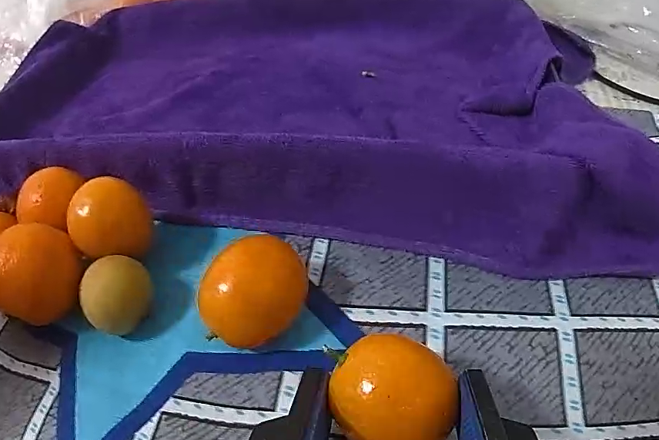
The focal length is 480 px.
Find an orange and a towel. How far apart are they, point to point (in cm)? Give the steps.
Orange: at (253, 288), depth ≈ 12.9 cm
Towel: at (394, 118), depth ≈ 22.3 cm
Difference in the image plane ≈ 8.7 cm
Depth difference = 22.3 − 12.9 = 9.4 cm
Distance = √(difference in the image plane² + depth difference²) = √(8.7² + 9.4²) = 12.8 cm
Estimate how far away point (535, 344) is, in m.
0.14
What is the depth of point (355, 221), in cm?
16.8
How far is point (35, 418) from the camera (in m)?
0.12
